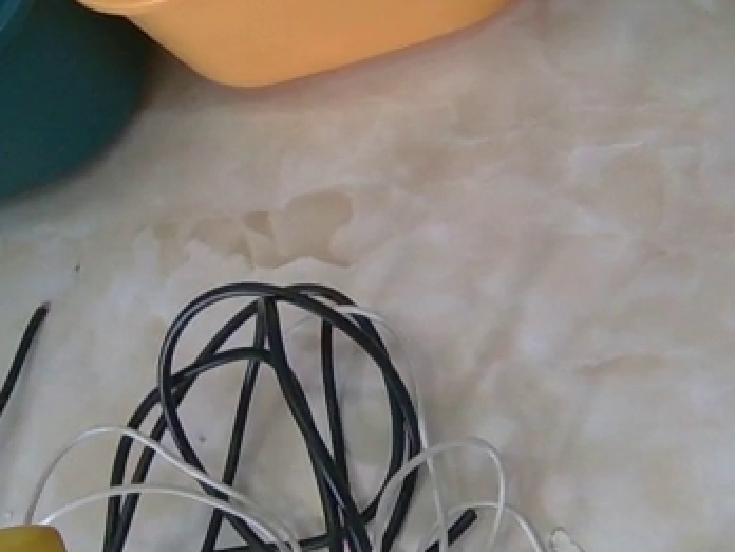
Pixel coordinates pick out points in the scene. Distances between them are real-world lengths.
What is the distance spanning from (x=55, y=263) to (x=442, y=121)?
0.149m

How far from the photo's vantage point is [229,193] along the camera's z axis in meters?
0.290

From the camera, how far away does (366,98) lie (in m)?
0.281

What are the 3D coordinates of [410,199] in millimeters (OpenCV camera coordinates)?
(14, -24, 258)

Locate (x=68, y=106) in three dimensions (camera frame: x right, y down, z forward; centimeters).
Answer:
(-9.9, -5.7, 29.1)

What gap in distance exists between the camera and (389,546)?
218 millimetres

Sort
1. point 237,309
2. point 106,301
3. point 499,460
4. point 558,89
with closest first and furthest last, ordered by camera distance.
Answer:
1. point 499,460
2. point 558,89
3. point 237,309
4. point 106,301

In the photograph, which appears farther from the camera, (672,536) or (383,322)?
(383,322)

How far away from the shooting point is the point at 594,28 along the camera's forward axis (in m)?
0.253

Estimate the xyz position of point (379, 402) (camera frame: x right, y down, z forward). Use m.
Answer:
(0.004, 0.036, 0.237)

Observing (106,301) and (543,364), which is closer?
(543,364)

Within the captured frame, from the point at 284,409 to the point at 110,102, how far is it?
131 millimetres

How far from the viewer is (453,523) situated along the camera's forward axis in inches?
8.46

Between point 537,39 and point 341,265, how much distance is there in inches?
3.77

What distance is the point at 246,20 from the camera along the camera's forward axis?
0.820ft

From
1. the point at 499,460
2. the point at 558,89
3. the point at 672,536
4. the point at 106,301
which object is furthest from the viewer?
the point at 106,301

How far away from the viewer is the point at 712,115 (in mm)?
225

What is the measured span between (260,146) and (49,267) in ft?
0.292

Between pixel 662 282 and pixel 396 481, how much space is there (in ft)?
0.288

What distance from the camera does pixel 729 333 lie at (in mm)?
202

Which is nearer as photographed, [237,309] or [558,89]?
[558,89]

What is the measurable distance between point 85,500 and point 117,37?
0.154 m

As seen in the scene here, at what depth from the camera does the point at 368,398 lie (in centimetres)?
23.9
